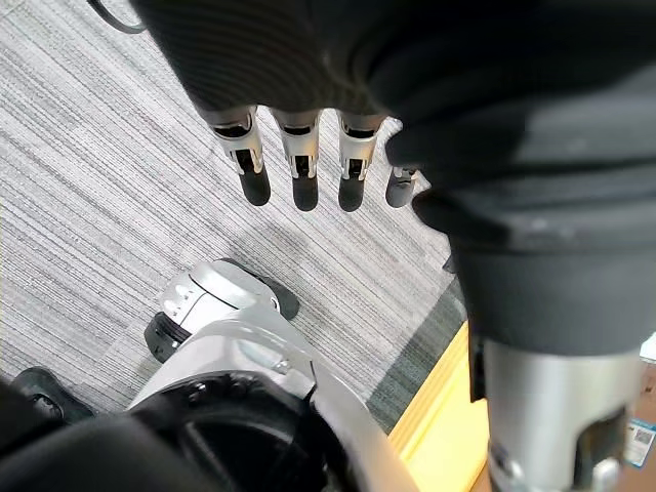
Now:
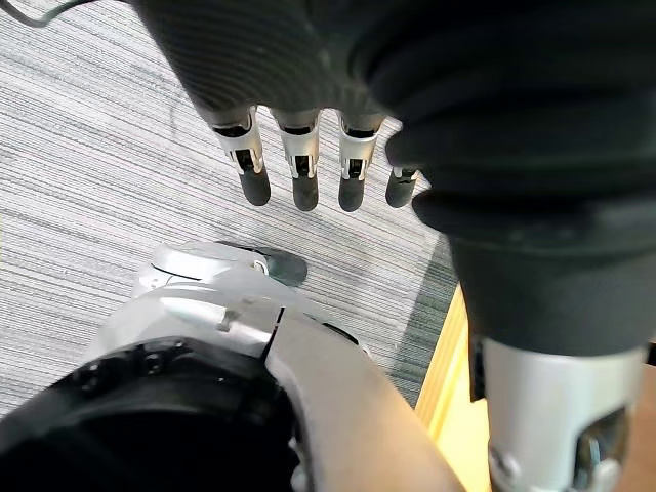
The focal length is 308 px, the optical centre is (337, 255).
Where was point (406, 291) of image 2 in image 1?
[379, 360]
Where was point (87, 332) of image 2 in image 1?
[70, 303]
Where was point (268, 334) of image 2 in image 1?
[312, 382]
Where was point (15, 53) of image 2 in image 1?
[115, 40]
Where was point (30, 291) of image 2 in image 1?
[34, 246]
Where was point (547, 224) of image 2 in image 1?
on the gripper
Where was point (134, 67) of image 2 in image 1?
hidden
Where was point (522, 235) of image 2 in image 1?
on the gripper
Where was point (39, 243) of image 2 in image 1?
[63, 205]
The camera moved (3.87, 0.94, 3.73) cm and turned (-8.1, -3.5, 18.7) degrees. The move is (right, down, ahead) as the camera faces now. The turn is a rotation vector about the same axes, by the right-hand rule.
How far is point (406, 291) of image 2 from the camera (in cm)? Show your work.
Same point in image 1: (379, 360)
Lens distortion: small
Corrected for the turn = (379, 360) rotated by (8.1, 3.5, -18.7) degrees = (420, 294)
Parallax in x = 420 - 406 = 14 px
Pixels from centre = 420 - 337 = 83 px
Depth = (focal length · move right - pixels from centre · move ahead) / parallax = (308 · 3.87 - 83 · 3.73) / 14 = (1191.96 - 309.59) / 14 = 882.37 / 14 = 63.0 cm
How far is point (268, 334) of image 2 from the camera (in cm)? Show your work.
Same point in image 1: (312, 382)
Lens distortion: small
Corrected for the turn = (312, 382) rotated by (8.1, 3.5, -18.7) degrees = (365, 333)
Parallax in x = 365 - 268 = 97 px
Pixels from centre = 365 - 337 = 28 px
Depth = (focal length · move right - pixels from centre · move ahead) / parallax = (308 · 3.87 - 28 · 3.73) / 97 = (1191.96 - 104.44) / 97 = 1087.52 / 97 = 11.2 cm
